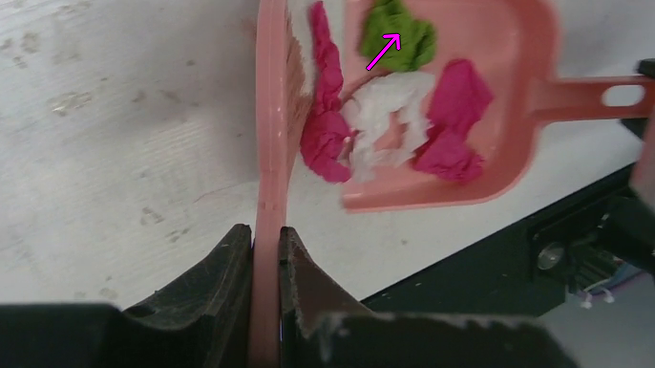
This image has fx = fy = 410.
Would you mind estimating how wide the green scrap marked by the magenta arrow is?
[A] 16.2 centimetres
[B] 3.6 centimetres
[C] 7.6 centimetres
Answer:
B
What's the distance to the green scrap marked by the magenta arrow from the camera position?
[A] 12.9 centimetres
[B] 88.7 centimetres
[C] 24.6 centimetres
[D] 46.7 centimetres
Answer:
C
